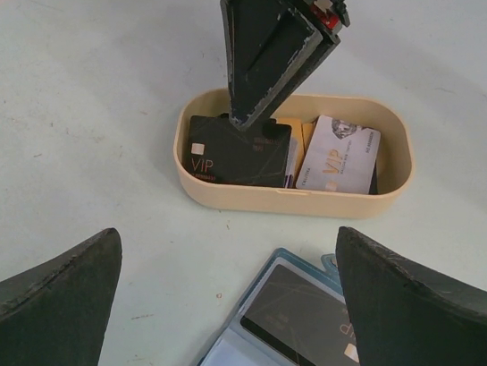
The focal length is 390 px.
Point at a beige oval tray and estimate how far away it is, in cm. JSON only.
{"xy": [360, 110], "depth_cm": 33.7}
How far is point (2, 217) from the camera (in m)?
0.319
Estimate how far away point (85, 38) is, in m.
0.437
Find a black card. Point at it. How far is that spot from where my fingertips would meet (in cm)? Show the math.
Where the fingertips would meet: at (228, 236), depth ≈ 14.9 cm
Black card: at (231, 157), depth ≈ 31.7 cm
Ahead = object depth − fingertip depth = 31.7 − 14.9 = 16.8 cm
Right of the fingertips ≈ 0.1 cm
Down from the fingertips ≈ -4.5 cm
Distance = √(ahead² + right² + down²) = √(16.8² + 0.1² + (-4.5)²) = 17.4 cm
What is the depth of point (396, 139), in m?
0.323
